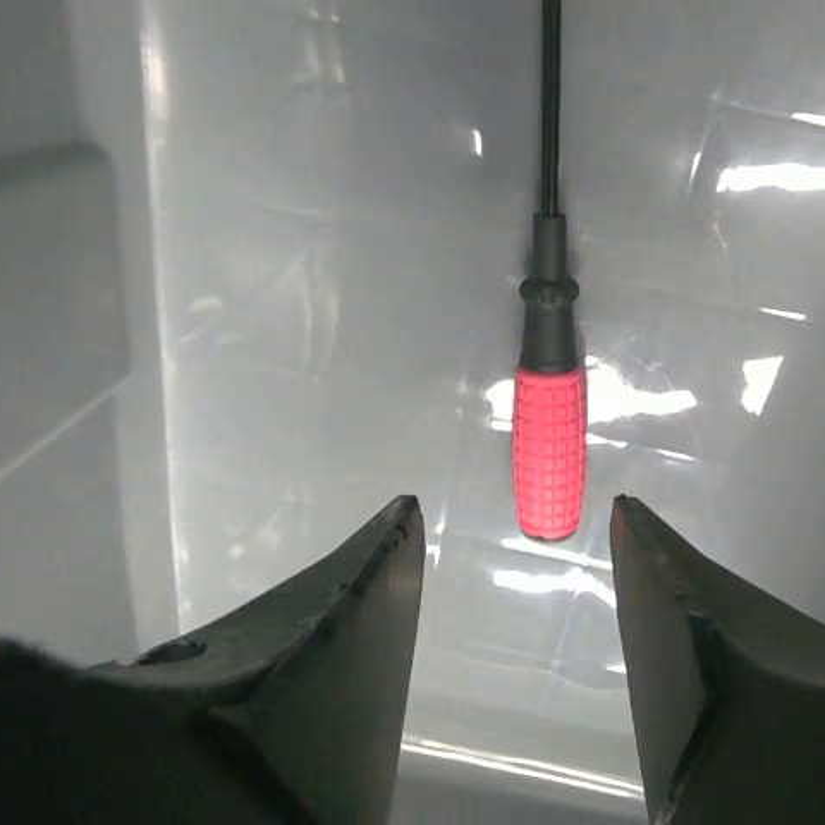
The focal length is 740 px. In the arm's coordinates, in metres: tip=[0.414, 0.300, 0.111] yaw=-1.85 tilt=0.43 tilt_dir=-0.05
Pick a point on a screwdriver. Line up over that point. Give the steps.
Screwdriver: at (547, 377)
Where the gripper would land: (543, 380)
Gap right in the image ≈ 0.001 m
Gap up in the image ≈ 0.001 m
Image right, in the arm's axes = (cos(yaw), sin(yaw)) = (cos(-1.85), sin(-1.85)) = (-0.276, -0.961)
Image up, in the arm's axes = (-sin(yaw), cos(yaw)) = (0.961, -0.276)
Move = gap right × image right + gap up × image up = 0.001 × (-0.276, -0.961) + 0.001 × (0.961, -0.276) = (0.001, -0.001) m
New position = tip + move = (0.414, 0.300) + (0.001, -0.001) = (0.415, 0.299) m
Distance to move = √(0.001² + (-0.001)²) = 0.001 m
Lined up before the move (within 0.02 m)? 0.001 < 0.02, so yes
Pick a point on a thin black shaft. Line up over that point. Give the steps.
Thin black shaft: at (552, 181)
Where the gripper would land: (543, 380)
Gap right in the image ≈ 0.001 m
Gap up in the image ≈ 0.052 m
Image right, in the arm's axes = (cos(yaw), sin(yaw)) = (cos(-1.85), sin(-1.85)) = (-0.276, -0.961)
Image up, in the arm's axes = (-sin(yaw), cos(yaw)) = (0.961, -0.276)
Move = gap right × image right + gap up × image up = 0.001 × (-0.276, -0.961) + 0.052 × (0.961, -0.276) = (0.050, -0.015) m
New position = tip + move = (0.414, 0.300) + (0.050, -0.015) = (0.464, 0.285) m
Distance to move = √(0.050² + (-0.015)²) = 0.052 m
Lined up before the move (within 0.02 m)? 0.052 ≥ 0.02, so no
